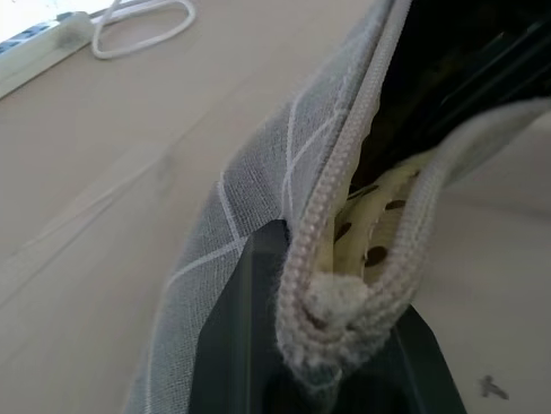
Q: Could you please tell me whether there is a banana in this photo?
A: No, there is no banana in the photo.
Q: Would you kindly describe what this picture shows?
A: A close-up shows dark gripper fingers at the edge of an open grey fabric pouch with white grid lines and a spotted yellowish lining, with a white cable in the background.
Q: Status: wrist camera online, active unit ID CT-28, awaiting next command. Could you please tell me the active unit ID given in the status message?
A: The active unit ID is CT-28.
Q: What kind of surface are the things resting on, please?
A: A plain, light-coloured flat surface.
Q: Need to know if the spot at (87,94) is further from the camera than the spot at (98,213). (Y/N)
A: Y.
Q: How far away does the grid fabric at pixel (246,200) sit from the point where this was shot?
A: 11.0 cm.
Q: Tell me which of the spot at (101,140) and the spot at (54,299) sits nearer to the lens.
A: The spot at (54,299).
